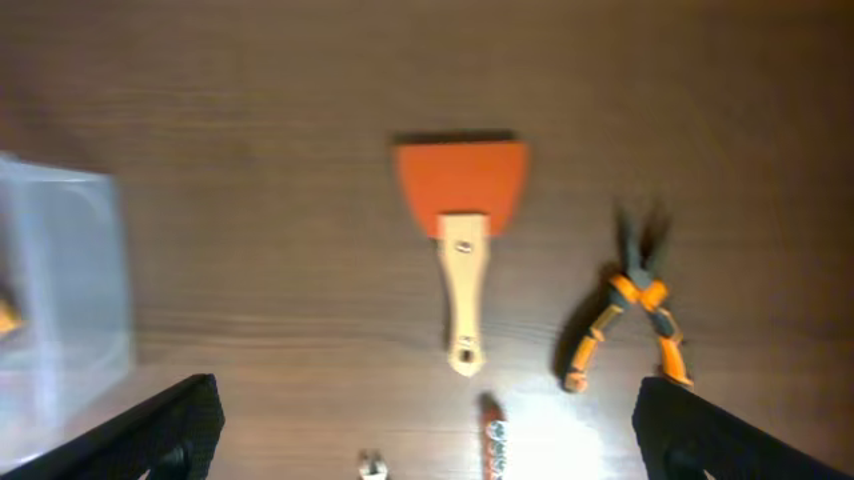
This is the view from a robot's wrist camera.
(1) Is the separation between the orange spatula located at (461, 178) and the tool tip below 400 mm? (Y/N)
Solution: Y
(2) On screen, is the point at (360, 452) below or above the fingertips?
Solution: below
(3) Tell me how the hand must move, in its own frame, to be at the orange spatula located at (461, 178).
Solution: right: 27 mm, down: 23 mm, forward: 246 mm
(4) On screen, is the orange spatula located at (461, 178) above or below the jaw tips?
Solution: above
